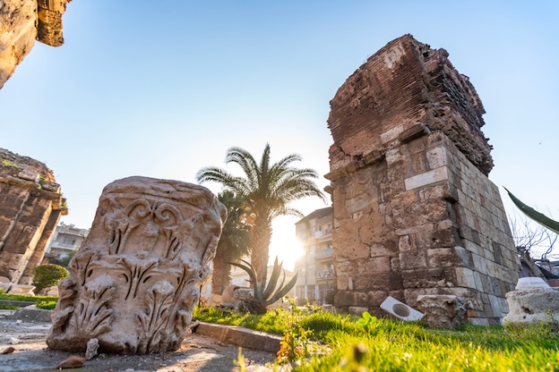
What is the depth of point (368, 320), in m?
2.434
